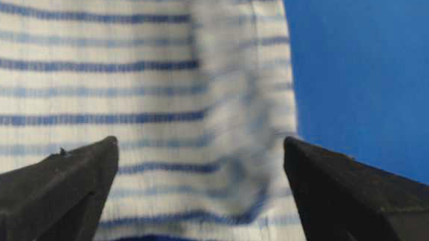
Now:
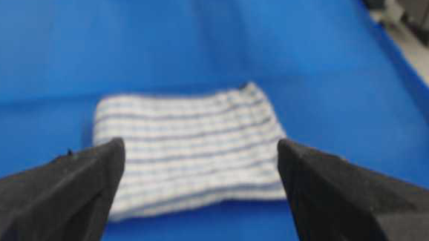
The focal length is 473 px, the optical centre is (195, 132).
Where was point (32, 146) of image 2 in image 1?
out of view
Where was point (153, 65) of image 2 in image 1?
out of view
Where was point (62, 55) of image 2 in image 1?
out of view
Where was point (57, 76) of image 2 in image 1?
out of view
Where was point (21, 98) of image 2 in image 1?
out of view
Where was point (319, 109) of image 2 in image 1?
[373, 39]
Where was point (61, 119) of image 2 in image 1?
out of view
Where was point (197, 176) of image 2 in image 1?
hidden
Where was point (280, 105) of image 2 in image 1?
[303, 18]
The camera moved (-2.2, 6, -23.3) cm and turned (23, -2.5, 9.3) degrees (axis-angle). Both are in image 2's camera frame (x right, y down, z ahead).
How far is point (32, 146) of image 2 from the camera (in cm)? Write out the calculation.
Match in image 1: out of view, so can't triangulate
Depth ~ 44.6 cm
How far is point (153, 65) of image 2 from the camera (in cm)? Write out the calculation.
Match in image 1: out of view, so can't triangulate
Depth ~ 53.7 cm
